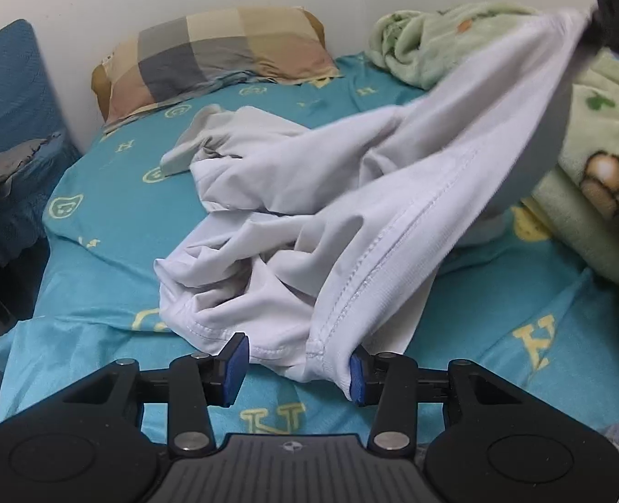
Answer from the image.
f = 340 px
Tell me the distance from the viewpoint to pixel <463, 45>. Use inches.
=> 17.8 inches
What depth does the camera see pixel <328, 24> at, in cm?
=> 115.1 centimetres
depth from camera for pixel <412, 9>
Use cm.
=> 94.5 centimetres
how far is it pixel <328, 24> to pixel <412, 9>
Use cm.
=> 35.5 centimetres
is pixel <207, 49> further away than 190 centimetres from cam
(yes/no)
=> no
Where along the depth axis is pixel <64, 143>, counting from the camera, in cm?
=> 83.9 centimetres
